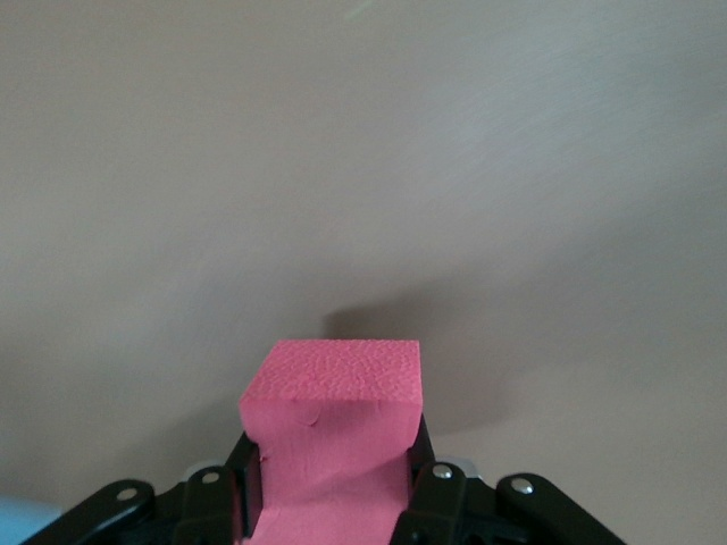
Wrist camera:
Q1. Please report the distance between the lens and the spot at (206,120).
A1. Depth: 20.6 centimeters.

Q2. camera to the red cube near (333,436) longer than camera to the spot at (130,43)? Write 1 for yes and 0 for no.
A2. 0

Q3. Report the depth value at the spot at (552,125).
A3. Roughly 19.2 centimeters.

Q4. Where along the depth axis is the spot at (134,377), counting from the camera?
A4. Depth: 22.4 centimeters.

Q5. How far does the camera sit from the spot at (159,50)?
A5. Looks like 20.4 centimeters.

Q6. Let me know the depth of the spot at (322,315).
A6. It's 21.1 centimeters away.

